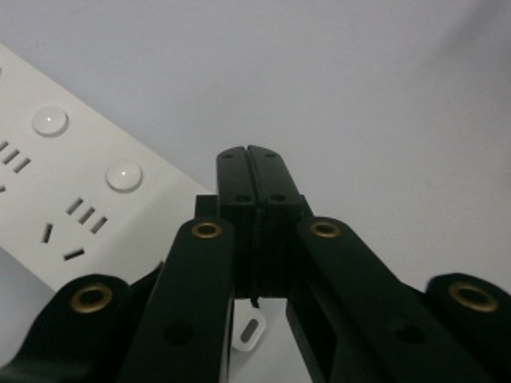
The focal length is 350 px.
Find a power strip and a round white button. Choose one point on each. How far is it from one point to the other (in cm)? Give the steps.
Power strip: pixel (80, 201), depth: about 14.0 cm
Round white button: pixel (50, 120), depth: about 15.1 cm
Gap in the image plane: about 3.9 cm
Depth gap = 15.1 - 14.0 = 1.1 cm
Total distance = sqrt(gap in the image plane^2 + depth gap^2) = sqrt(3.9^2 + 1.1^2) = 4.1 cm
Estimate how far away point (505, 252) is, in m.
0.187
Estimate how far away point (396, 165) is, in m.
0.200
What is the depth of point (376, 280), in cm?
6.0
